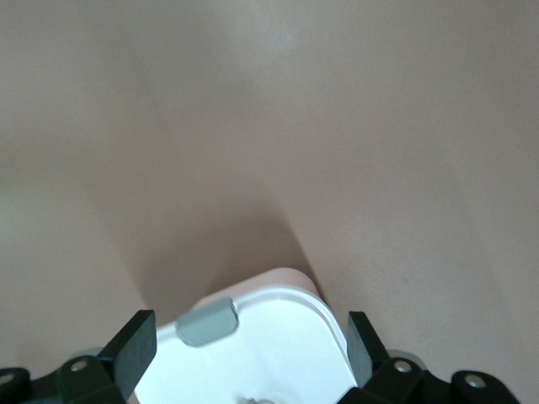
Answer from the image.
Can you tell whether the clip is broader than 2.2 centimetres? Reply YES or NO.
YES
